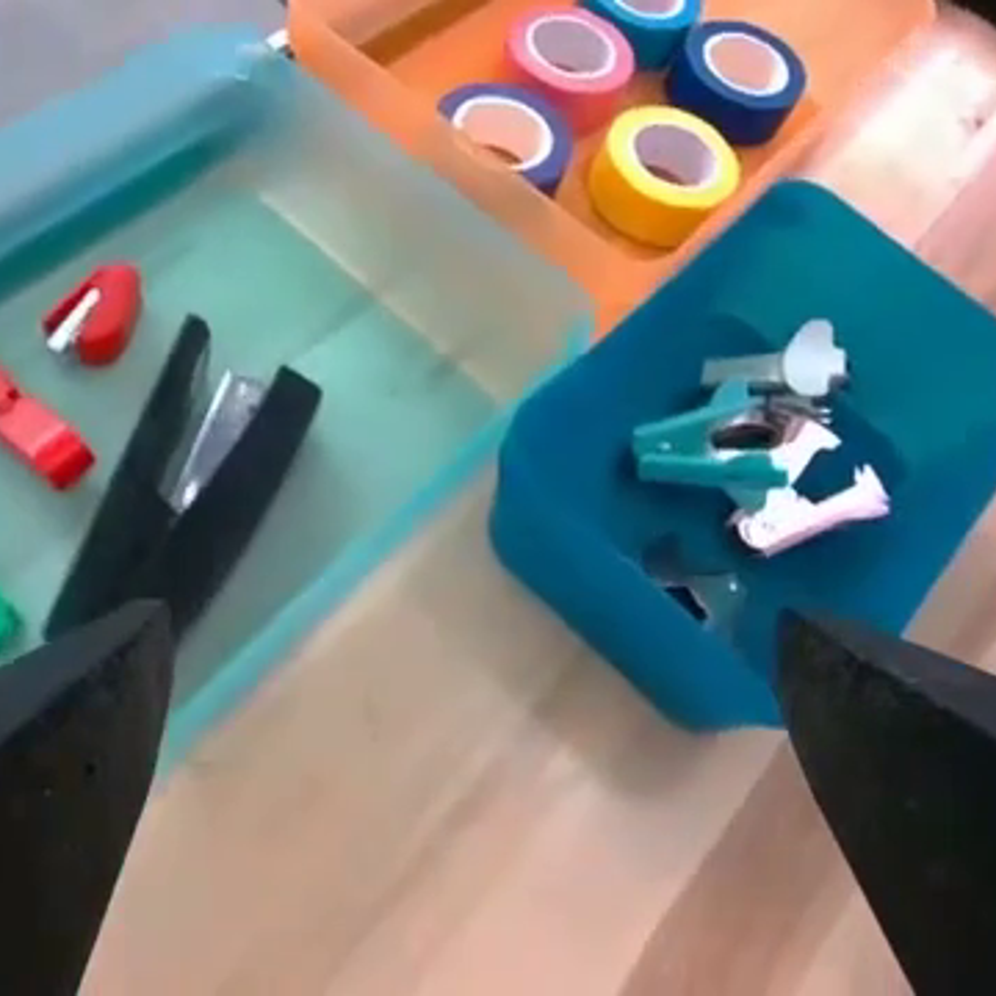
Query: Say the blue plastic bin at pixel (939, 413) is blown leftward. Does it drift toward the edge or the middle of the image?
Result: the middle
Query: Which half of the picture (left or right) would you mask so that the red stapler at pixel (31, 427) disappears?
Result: left
